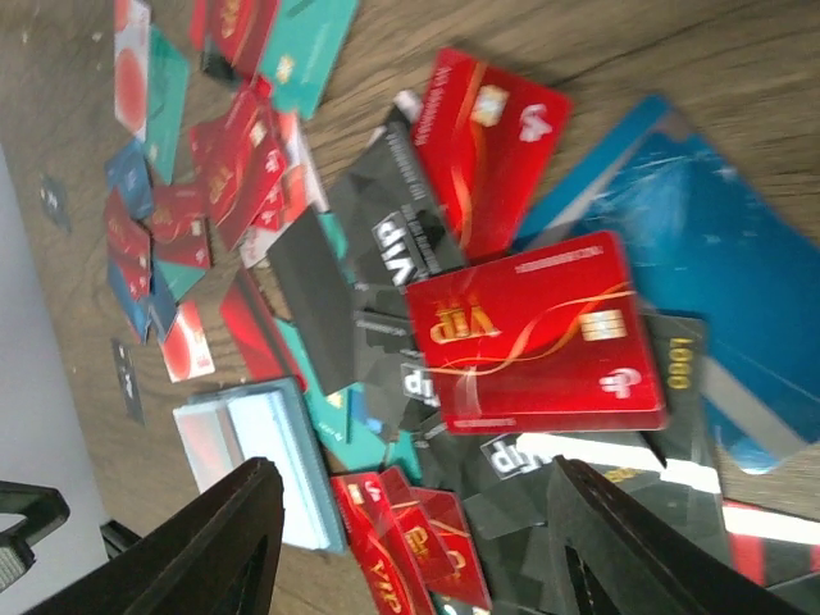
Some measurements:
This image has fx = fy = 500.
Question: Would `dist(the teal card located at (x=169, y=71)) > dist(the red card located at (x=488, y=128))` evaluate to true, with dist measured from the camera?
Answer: yes

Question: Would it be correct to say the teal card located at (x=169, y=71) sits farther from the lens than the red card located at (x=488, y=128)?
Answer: yes

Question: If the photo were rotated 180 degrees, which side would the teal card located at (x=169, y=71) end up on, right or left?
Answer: right

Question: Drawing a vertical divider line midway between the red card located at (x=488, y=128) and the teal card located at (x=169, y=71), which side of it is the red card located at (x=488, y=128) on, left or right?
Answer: right

